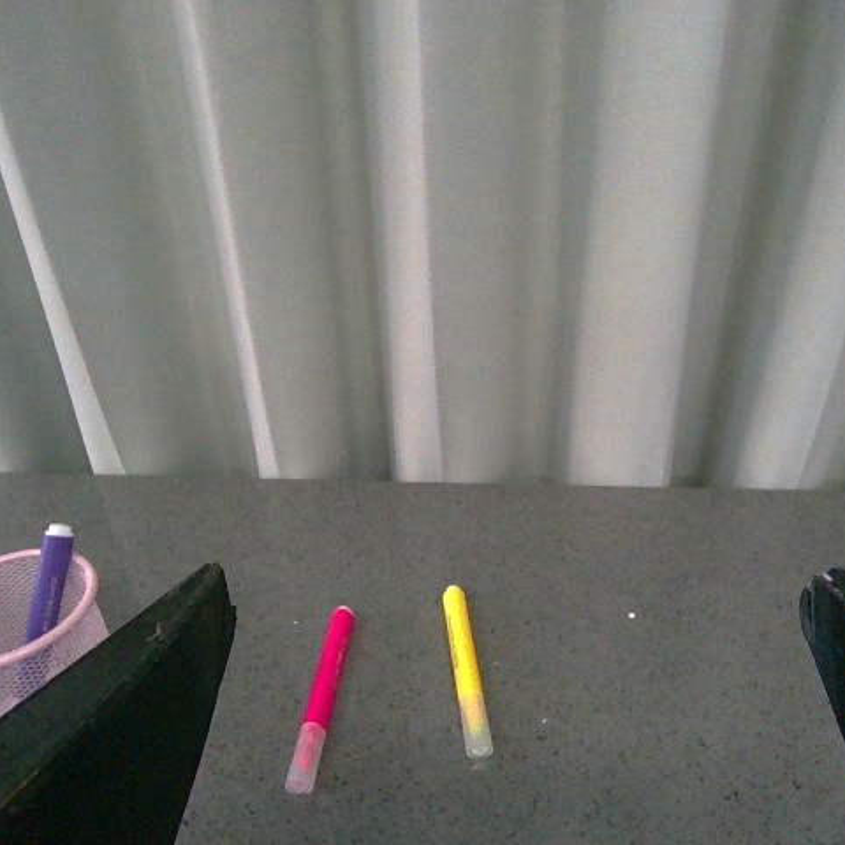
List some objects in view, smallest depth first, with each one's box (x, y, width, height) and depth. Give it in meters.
- pink marker: [285, 606, 71, 188]; 0.379 m
- purple marker: [26, 523, 48, 120]; 0.384 m
- yellow marker: [442, 584, 51, 175]; 0.436 m

